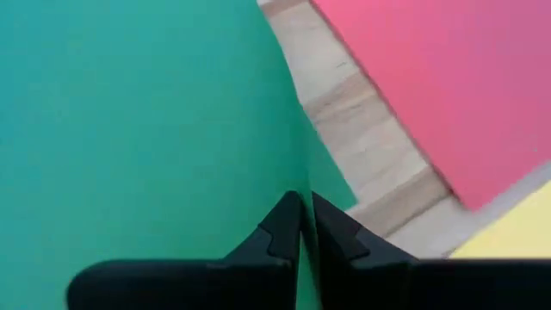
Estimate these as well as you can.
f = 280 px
[INFO] pixel 28,105 observed depth: 14.9 cm
[INFO] Euclidean distance pixel 448,207 to pixel 5,164: 23.2 cm
[INFO] camera range to pixel 317,175: 14.7 cm
[INFO] pixel 457,226 or pixel 296,195 farther away: Pixel 457,226
[INFO] pixel 56,235 depth from viewpoint: 13.8 cm
